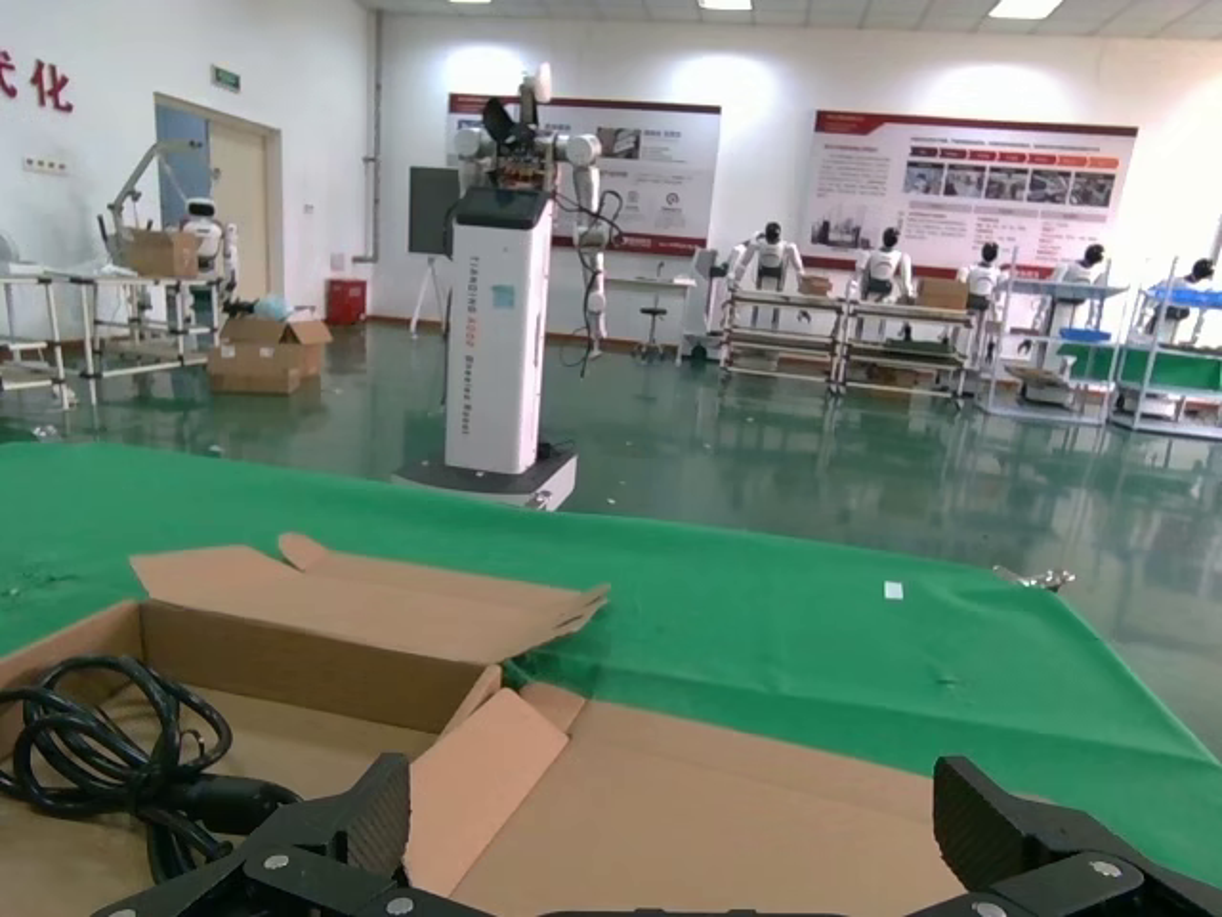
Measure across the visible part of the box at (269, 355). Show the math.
Actual span ≈ 70.4 cm
Endpoints: (209, 355), (321, 355)
Apparent span = 321 - 209 = 112 px
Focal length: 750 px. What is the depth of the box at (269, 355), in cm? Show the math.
Depth = focal length × actual span / apparent span = 750 × 70.4 / 112 = 471.4 cm
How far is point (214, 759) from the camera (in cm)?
38.2
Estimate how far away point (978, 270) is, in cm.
580.4
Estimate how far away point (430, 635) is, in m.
0.504
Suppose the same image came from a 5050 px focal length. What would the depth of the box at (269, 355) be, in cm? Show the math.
Depth = focal length × actual span / apparent span = 5050 × 70.4 / 112 = 3174.3 cm
